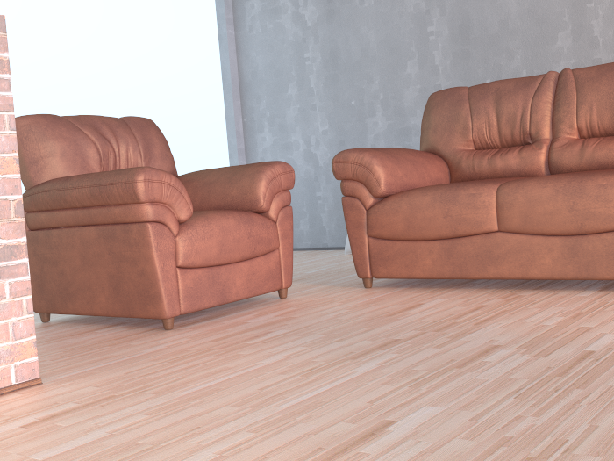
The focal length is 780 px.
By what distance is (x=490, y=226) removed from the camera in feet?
10.5

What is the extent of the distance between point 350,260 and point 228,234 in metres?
1.90

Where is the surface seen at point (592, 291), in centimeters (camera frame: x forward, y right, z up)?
(300, 110, -24)

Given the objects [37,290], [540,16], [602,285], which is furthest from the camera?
[540,16]

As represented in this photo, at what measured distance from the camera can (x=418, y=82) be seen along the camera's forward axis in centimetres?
528

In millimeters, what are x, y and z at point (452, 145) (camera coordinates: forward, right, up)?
(4015, 753, 441)

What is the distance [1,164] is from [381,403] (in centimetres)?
124

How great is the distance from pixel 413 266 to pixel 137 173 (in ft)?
4.25

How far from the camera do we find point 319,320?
2.90 metres

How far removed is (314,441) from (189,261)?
5.12ft

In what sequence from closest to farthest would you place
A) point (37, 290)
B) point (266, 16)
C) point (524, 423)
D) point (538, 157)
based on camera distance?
point (524, 423) → point (37, 290) → point (538, 157) → point (266, 16)

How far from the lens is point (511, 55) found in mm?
4861

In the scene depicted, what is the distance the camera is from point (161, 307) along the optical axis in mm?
2928

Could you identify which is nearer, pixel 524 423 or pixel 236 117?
pixel 524 423

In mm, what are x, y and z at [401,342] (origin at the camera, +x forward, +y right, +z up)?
(2384, 288, -342)

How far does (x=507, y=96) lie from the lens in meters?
3.88

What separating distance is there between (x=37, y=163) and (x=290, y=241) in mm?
1147

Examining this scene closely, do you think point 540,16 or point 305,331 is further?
point 540,16

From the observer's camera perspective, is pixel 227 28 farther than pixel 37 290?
Yes

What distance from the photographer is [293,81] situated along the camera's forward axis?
19.4 feet

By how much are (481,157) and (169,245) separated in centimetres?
170

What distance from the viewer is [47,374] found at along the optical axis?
2.38 meters

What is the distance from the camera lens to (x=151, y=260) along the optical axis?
289 centimetres
